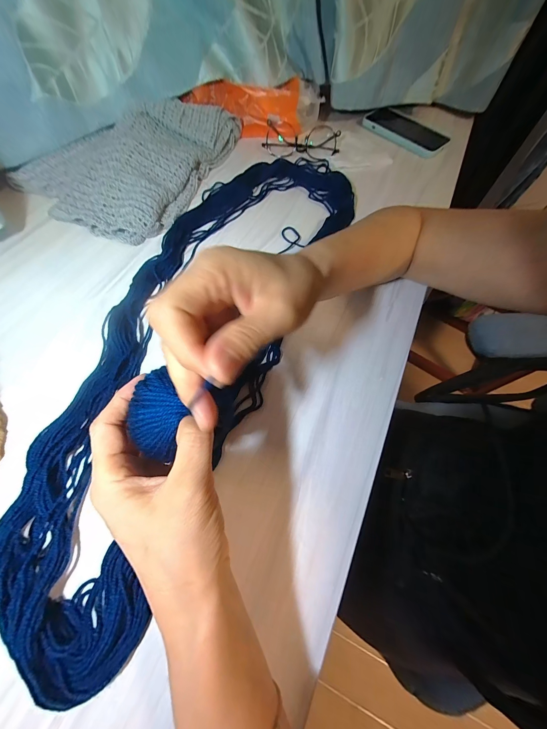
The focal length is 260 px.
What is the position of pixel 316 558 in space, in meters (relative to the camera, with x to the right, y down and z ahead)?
(0.035, 0.154, 0.209)

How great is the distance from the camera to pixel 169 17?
1.302 feet

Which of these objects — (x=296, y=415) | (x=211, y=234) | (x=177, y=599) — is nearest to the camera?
(x=177, y=599)

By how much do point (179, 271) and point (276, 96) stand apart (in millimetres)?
360

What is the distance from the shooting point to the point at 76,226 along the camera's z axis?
34.9 cm

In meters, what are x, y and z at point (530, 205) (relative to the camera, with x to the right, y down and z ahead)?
(1.086, -0.670, 1.107)

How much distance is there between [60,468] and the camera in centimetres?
22.1

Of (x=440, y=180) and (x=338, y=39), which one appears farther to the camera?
(x=440, y=180)

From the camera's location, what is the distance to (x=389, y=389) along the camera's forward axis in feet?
0.901

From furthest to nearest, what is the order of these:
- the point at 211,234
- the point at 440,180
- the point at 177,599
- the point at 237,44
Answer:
the point at 440,180, the point at 237,44, the point at 211,234, the point at 177,599

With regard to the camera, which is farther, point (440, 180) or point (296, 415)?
point (440, 180)

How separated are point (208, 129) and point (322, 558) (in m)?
0.592

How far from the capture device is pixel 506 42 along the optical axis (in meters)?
0.475

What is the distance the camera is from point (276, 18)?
42.0 cm

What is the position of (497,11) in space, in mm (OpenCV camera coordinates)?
(384, -605, 450)

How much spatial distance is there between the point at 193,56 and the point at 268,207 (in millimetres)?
283

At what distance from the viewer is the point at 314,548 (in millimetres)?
211

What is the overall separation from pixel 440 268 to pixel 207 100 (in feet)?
1.594

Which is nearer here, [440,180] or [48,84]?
[48,84]

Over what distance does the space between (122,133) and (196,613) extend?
57.3 cm

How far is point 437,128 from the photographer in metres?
0.524

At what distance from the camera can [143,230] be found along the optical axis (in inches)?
13.56

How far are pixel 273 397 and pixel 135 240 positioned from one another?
0.923 ft
